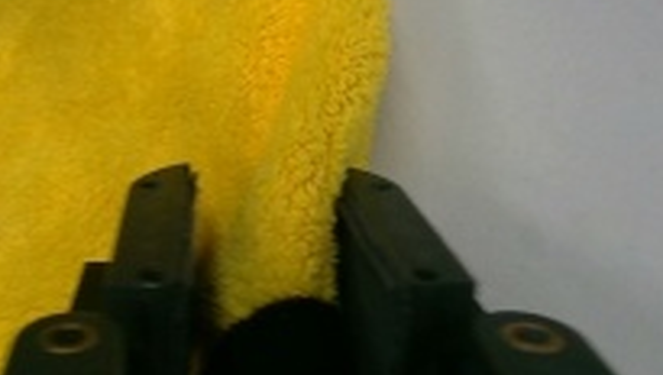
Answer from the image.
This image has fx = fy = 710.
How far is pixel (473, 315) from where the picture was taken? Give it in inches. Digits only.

2.8

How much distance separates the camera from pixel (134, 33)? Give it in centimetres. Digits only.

12.5

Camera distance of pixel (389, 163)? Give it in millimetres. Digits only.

123

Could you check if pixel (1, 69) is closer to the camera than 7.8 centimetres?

no

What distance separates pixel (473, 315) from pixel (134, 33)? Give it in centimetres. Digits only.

8.3

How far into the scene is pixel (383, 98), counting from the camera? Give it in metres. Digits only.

0.129

